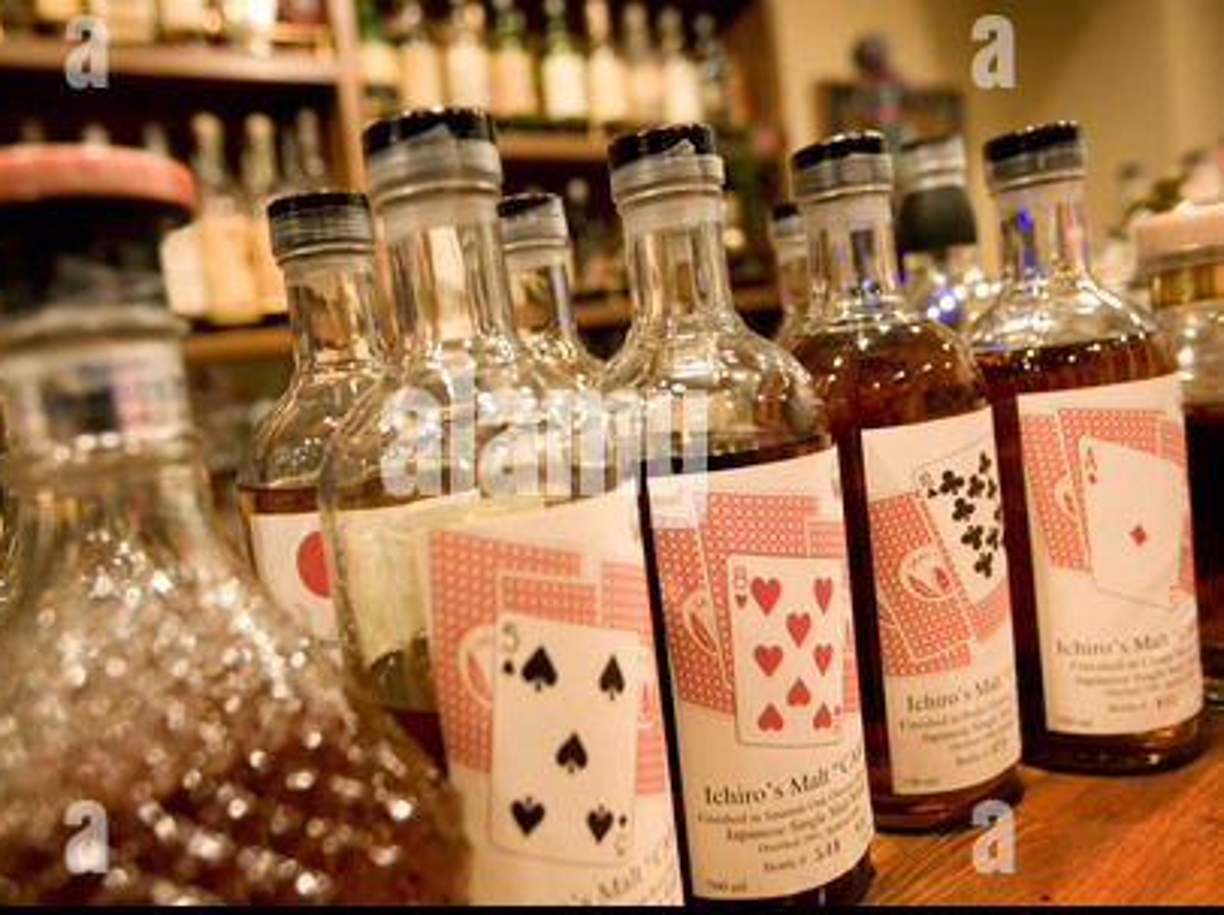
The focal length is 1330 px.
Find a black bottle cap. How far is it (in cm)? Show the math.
Pixel: (427, 122)
Opposite edges: (364, 134), (494, 122)
Size in the image = √((494 - 364)² + (134 - 122)²) = 131 px
True size ≈ 3.5 cm
Distance = focal length · true size / size in the image = 1330 · 3.5 / 131 = 35.5 cm
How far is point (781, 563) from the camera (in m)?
0.41
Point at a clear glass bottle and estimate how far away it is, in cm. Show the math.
Pixel: (497, 551)
Opposite edges: (400, 116), (575, 901)
Size in the image = √((575 - 400)² + (901 - 116)²) = 804 px
True size ≈ 22.3 cm
Distance = focal length · true size / size in the image = 1330 · 22.3 / 804 = 36.9 cm
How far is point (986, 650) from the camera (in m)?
0.47
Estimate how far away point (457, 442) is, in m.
0.39
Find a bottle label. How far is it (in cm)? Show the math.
Pixel: (763, 674)
Opposite edges: (744, 469), (781, 895)
Size in the image = √((781 - 744)² + (895 - 469)²) = 428 px
True size ≈ 13.1 cm
Distance = focal length · true size / size in the image = 1330 · 13.1 / 428 = 40.7 cm
